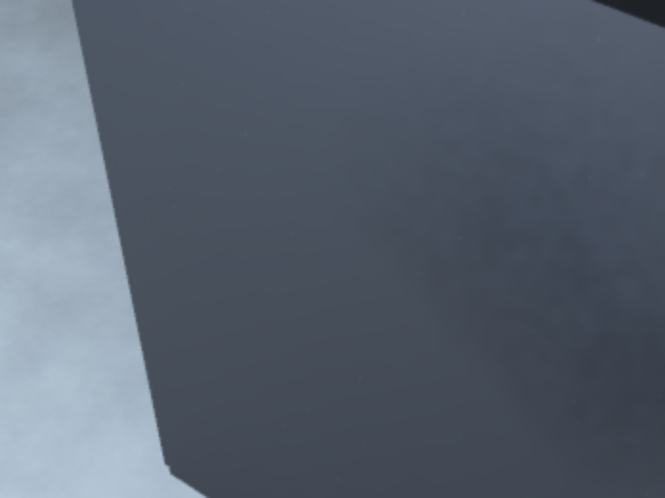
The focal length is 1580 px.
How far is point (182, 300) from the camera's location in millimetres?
841

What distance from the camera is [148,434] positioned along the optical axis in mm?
1000

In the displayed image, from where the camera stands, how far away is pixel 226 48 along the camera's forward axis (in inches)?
27.21

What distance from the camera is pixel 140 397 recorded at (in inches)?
40.34

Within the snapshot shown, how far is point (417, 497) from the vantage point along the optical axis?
789 mm

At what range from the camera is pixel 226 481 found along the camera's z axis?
0.927 m

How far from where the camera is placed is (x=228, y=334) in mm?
829

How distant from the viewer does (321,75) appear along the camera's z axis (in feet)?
2.153

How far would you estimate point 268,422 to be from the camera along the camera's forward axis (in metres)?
0.852
